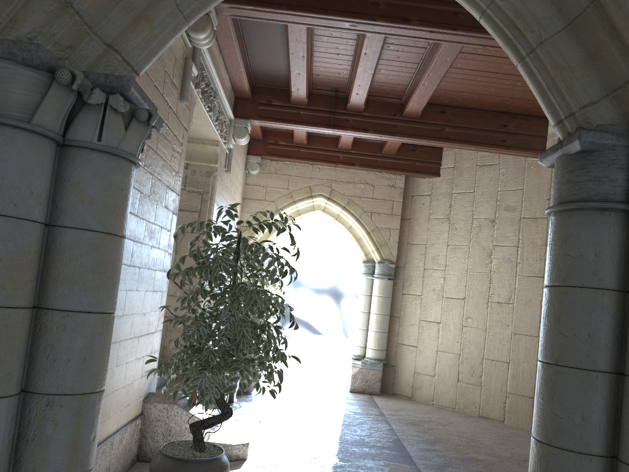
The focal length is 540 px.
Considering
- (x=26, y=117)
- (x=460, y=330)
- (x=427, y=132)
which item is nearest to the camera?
(x=26, y=117)

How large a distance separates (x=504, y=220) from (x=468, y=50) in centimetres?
257

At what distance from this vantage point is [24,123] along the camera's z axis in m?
1.40

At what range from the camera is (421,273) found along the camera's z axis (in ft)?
23.6

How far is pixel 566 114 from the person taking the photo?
1.64 meters

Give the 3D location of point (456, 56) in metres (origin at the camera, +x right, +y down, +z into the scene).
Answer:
(1.11, -1.60, 4.26)

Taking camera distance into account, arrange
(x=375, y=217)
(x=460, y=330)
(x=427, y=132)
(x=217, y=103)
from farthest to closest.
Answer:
(x=375, y=217) > (x=460, y=330) > (x=427, y=132) > (x=217, y=103)

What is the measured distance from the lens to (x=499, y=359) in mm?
6323

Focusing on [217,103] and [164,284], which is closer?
[164,284]

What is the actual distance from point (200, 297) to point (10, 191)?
12.4ft

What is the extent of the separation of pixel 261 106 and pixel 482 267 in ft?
10.6

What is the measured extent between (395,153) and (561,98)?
5.53 metres

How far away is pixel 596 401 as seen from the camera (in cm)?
152

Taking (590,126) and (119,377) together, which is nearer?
(590,126)

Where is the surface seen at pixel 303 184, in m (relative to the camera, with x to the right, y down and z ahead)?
(-0.14, -1.03, 7.28)

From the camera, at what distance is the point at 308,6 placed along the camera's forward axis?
11.2 ft

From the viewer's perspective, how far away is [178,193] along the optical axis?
3.82m

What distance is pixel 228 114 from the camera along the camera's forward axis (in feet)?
17.6

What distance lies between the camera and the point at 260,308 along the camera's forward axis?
2755mm

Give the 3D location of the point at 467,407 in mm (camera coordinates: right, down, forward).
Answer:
(1834, 1751, 6512)

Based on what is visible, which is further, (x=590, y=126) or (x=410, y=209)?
(x=410, y=209)

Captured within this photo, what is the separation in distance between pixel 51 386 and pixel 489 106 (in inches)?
205

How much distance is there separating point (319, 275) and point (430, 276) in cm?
245
